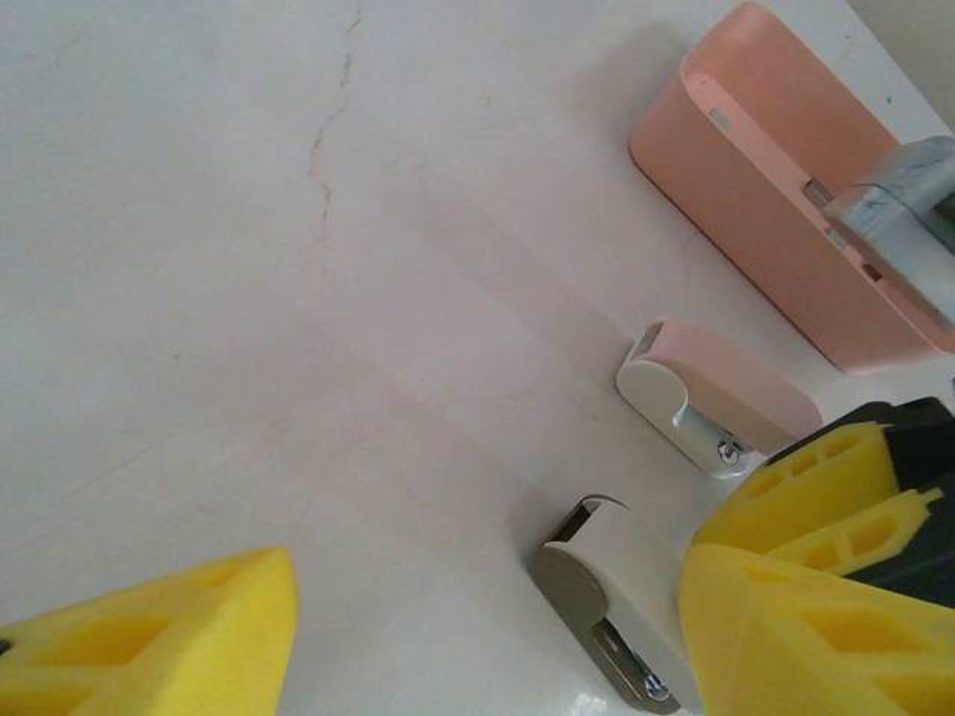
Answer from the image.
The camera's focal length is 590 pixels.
Query: Is the pack @ (x=899, y=217) leftward or rightward of the gripper?
Result: right
Query: Please report the left/right offset of the stapler @ (x=620, y=582) from the gripper.
Result: 3.7 cm to the right
Query: How far away from the viewer does the stapler @ (x=620, y=582) sit?
Result: 15.9 cm
Query: How big a vertical shift, in the gripper's own frame, aims the gripper at the stapler @ (x=620, y=582)?
Result: 5.2 cm down
Query: Tell me the up/down offset of the pack @ (x=899, y=217) relative to the end effector's line of sight in the wrist image.
Result: 4.8 cm up
